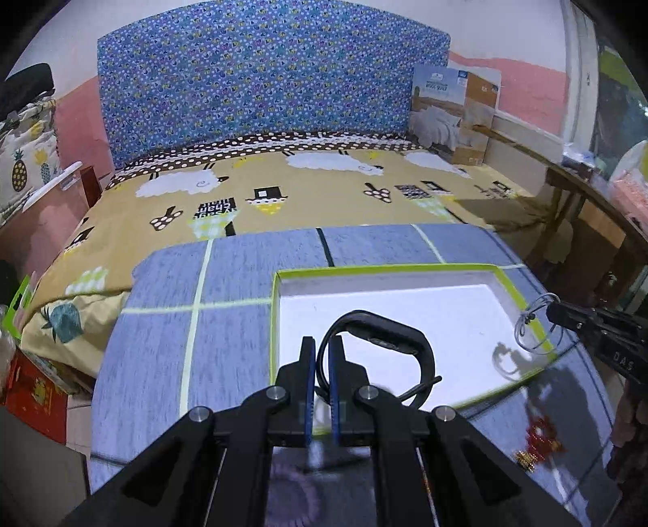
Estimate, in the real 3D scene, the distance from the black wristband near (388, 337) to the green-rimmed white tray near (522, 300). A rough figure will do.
Approx. 9 in

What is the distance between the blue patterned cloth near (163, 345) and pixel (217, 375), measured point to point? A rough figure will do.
Approx. 3 in

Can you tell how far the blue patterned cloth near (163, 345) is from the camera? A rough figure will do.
Approx. 8 in

